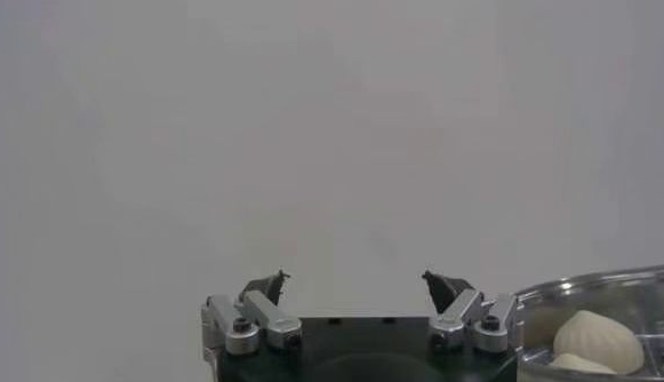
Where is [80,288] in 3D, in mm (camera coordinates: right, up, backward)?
(-335, -130, -498)

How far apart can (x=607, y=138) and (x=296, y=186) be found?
0.540m

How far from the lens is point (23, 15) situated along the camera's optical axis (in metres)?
0.484

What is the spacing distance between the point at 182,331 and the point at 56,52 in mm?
403

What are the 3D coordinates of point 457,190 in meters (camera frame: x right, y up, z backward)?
(0.198, 0.001, -0.593)

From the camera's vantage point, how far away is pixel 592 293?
0.437m

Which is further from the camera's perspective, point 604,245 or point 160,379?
point 604,245

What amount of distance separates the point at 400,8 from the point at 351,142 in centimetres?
21.6

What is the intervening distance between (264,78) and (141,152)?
194 mm

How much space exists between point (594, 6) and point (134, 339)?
886mm

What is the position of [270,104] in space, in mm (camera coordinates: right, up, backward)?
(-86, 121, -531)

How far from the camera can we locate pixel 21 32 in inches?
19.02

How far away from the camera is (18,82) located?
0.482 meters

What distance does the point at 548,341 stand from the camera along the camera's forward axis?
0.432 meters

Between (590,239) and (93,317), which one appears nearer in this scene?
(93,317)

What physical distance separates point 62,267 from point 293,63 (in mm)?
414

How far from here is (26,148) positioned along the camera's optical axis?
0.484 m

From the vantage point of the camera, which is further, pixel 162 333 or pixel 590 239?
pixel 590 239

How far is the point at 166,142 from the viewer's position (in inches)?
20.04

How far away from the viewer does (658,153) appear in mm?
652

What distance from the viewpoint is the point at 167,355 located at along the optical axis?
1.694 ft
